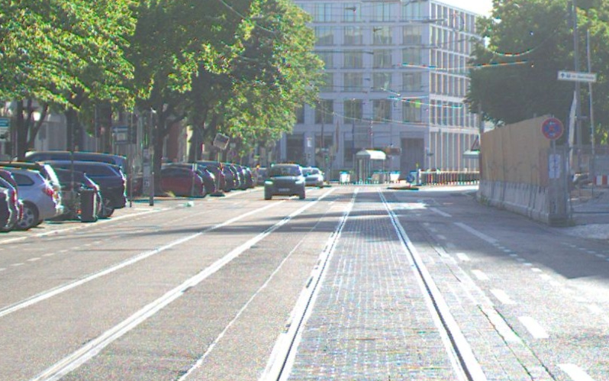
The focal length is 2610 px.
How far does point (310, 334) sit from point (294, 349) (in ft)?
6.08

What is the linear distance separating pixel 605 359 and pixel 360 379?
2.64 meters

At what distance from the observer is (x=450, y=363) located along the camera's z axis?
20304mm

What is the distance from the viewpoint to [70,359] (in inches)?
782

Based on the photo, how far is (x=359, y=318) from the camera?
25.5 metres

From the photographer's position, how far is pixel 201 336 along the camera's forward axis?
2279cm

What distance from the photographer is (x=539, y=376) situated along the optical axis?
19.0 meters

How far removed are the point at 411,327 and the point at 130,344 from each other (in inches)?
141

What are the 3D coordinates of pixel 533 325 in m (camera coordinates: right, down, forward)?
(2.21, 1.29, 25.10)

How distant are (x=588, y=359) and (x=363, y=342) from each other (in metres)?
2.40

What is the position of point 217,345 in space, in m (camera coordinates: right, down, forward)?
(-0.73, 1.29, 21.95)

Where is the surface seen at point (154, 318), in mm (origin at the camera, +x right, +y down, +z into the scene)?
(-1434, 1216, 25088)

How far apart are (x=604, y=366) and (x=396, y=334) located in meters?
3.53

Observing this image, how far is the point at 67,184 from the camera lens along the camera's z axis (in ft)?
211

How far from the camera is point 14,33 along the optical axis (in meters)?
57.5

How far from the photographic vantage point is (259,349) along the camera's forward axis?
21404 millimetres

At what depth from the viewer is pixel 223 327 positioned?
24.1 m
